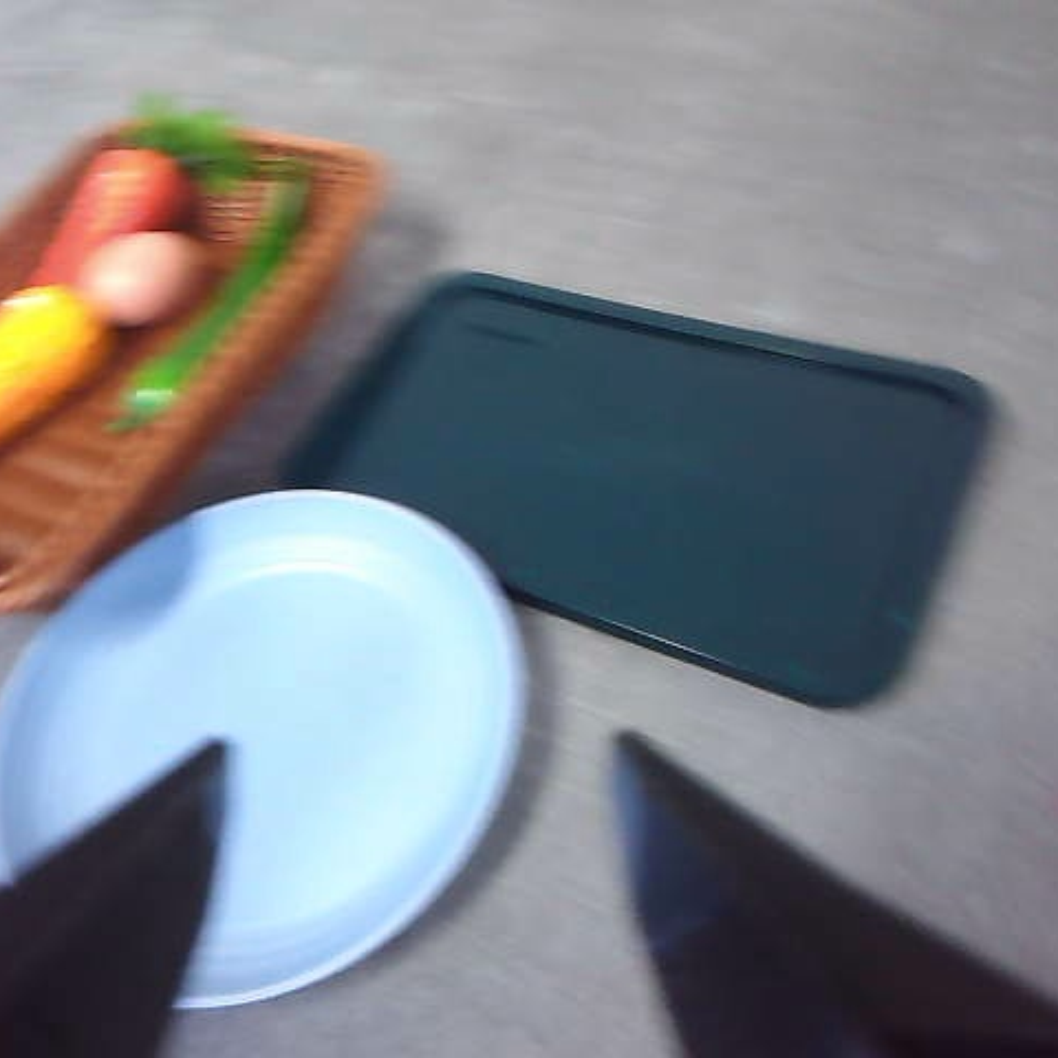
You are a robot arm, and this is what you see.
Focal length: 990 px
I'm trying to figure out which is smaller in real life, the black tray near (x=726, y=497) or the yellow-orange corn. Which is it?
the yellow-orange corn
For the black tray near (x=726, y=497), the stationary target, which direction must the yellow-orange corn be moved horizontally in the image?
right
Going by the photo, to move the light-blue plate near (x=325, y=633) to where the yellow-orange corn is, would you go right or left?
left
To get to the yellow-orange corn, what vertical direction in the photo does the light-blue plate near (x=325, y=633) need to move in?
up
